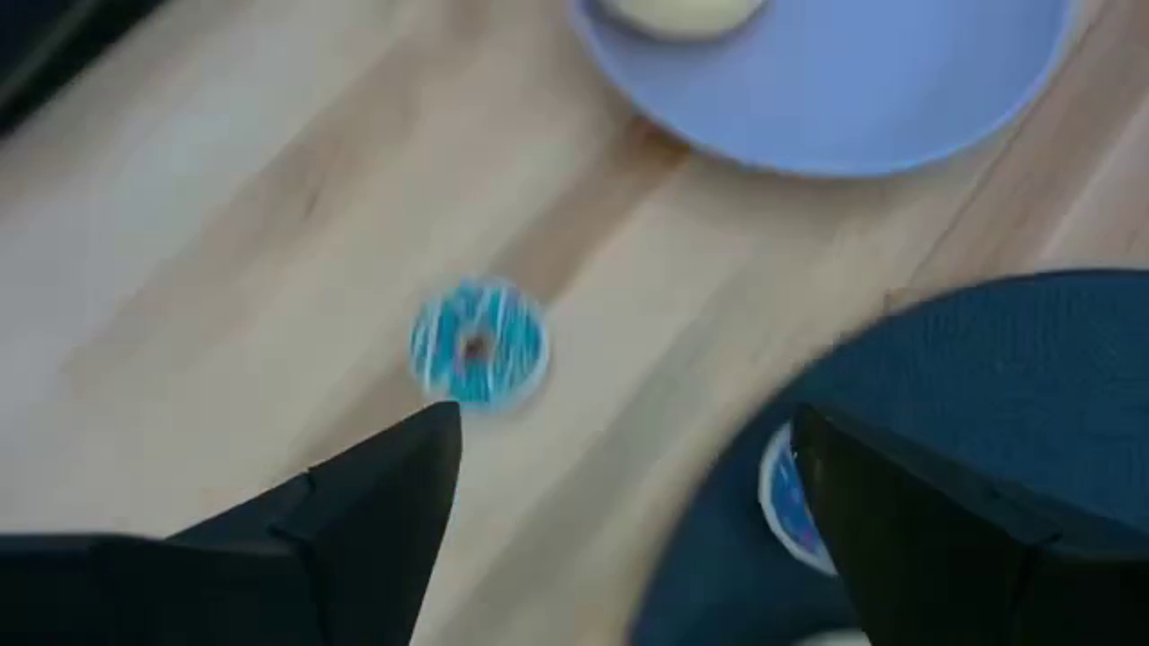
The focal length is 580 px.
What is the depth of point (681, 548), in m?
0.195
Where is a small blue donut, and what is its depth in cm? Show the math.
Pixel: (480, 350)
Endpoints: (410, 343), (546, 343)
Apparent size = 546 - 410 = 136 px
Actual size ≈ 5.0 cm
Distance = focal length · actual size / apparent size = 580 · 5.0 / 136 = 21.3 cm
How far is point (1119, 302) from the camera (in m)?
0.215
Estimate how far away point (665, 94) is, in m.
0.230
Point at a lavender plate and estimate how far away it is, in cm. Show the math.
Pixel: (851, 88)
Endpoints: (620, 88), (1040, 88)
Apparent size = 1040 - 620 = 420 px
Actual size ≈ 15.5 cm
Distance = focal length · actual size / apparent size = 580 · 15.5 / 420 = 21.4 cm
